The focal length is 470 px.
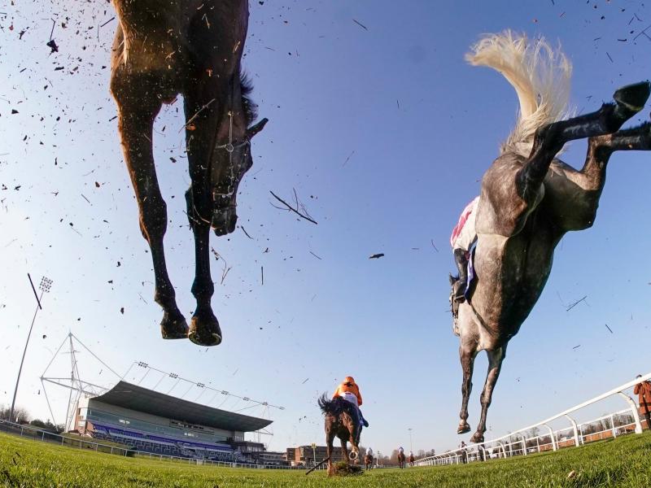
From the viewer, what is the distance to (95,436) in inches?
1887

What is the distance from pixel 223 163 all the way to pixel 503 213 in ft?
9.51

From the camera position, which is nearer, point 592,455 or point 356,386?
point 592,455

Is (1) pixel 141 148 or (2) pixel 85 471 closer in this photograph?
(1) pixel 141 148

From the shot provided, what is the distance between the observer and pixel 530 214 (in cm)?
483

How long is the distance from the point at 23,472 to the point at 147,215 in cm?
197

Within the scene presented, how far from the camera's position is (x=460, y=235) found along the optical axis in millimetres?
6359

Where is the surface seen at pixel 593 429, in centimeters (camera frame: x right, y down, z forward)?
(755, 524, 1305)

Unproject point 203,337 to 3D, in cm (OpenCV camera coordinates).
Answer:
(-92, 71, 363)

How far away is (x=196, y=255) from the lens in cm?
368

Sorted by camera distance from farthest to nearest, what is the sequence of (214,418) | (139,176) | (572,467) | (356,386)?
(214,418), (356,386), (572,467), (139,176)

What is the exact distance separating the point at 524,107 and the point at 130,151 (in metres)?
4.44

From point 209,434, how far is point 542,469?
2739 inches

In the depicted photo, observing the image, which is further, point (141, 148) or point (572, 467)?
point (572, 467)

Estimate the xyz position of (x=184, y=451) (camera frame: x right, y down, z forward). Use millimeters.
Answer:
(-15476, 22855, 52815)

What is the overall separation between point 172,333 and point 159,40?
208cm

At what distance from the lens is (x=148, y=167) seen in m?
3.45

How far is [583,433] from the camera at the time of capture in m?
12.6

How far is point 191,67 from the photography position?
9.84 feet

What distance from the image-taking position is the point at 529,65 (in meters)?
5.34

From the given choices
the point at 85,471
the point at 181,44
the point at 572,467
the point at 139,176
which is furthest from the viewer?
the point at 85,471

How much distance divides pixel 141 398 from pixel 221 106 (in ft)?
193

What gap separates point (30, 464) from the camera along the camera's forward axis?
440 cm
